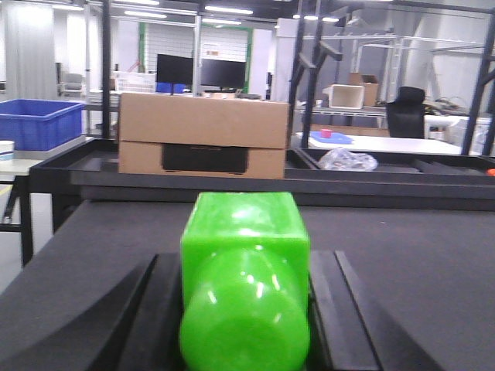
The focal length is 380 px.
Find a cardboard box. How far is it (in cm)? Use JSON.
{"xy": [203, 142], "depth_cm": 100.3}
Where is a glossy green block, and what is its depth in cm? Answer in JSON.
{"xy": [244, 310], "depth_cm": 8.0}
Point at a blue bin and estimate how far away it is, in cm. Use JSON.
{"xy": [39, 124], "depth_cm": 143.5}
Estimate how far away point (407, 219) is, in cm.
102.4
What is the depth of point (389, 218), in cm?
102.2
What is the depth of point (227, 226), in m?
0.10
